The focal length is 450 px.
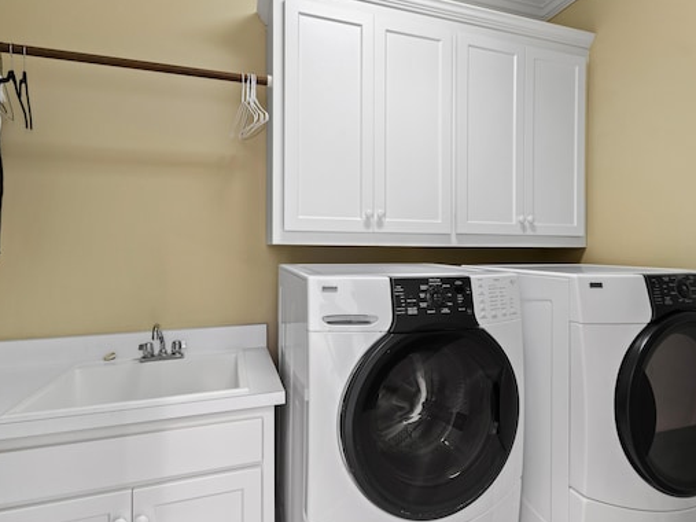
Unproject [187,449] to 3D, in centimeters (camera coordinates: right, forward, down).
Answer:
(-47, 137, 56)

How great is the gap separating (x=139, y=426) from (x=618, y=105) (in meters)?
2.29

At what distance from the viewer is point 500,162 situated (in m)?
1.99

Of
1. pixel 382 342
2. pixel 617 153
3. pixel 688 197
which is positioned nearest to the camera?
pixel 382 342

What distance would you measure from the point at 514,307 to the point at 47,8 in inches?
82.0

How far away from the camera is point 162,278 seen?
1.96 m

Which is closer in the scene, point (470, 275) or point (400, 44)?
point (470, 275)

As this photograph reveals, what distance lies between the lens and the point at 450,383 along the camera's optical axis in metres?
1.36

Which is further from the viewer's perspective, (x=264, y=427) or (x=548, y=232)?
(x=548, y=232)

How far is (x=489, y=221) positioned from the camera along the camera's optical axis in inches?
78.3

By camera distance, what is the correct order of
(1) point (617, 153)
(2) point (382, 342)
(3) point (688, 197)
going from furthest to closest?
(1) point (617, 153), (3) point (688, 197), (2) point (382, 342)

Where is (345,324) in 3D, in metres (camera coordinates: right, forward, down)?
(0.00, 1.27, 0.18)

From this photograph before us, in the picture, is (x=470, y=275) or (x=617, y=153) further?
(x=617, y=153)

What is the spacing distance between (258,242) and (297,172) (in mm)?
468

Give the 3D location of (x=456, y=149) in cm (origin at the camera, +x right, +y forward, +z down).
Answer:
(47, 192, -49)

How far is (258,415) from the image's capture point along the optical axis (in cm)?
144

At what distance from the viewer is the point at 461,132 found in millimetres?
1928

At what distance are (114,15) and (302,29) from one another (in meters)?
0.80

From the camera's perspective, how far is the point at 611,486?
131cm

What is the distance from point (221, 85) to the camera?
2.00m

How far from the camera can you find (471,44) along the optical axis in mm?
1926

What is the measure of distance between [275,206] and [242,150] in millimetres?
458

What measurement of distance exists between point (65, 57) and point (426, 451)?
69.9 inches
